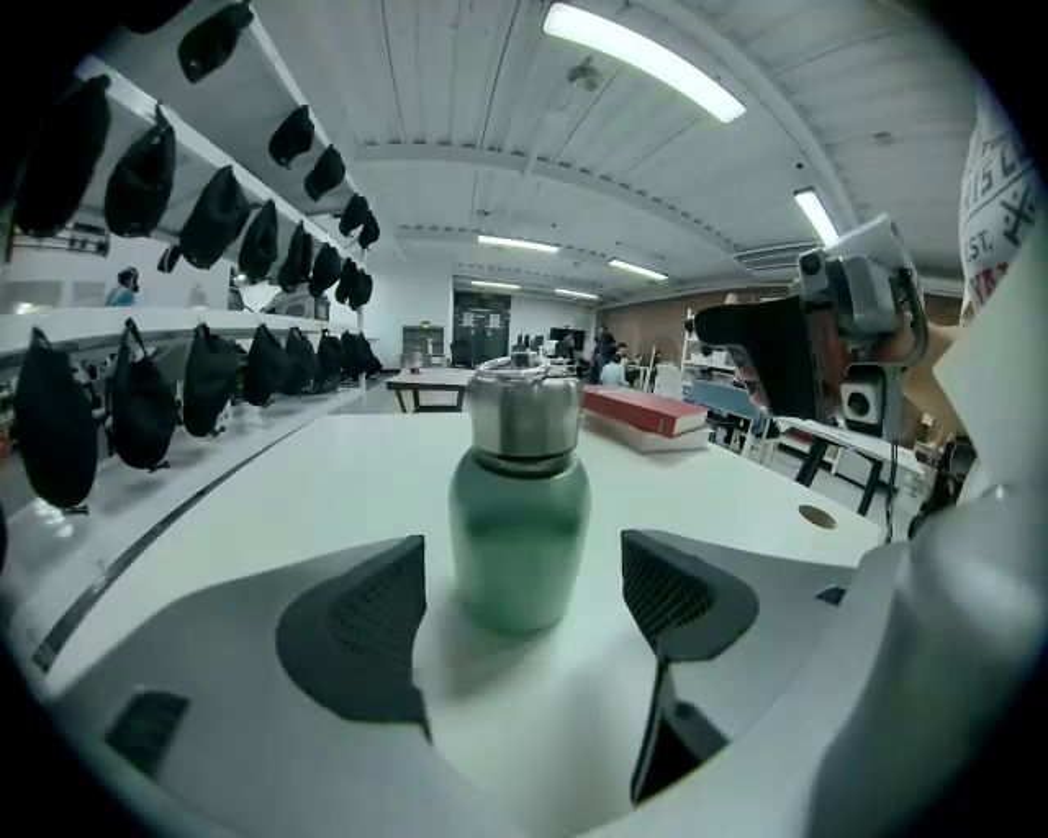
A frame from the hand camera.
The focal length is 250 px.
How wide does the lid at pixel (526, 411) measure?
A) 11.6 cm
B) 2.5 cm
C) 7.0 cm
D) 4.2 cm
D
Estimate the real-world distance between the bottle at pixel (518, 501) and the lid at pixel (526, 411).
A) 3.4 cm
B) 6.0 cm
A
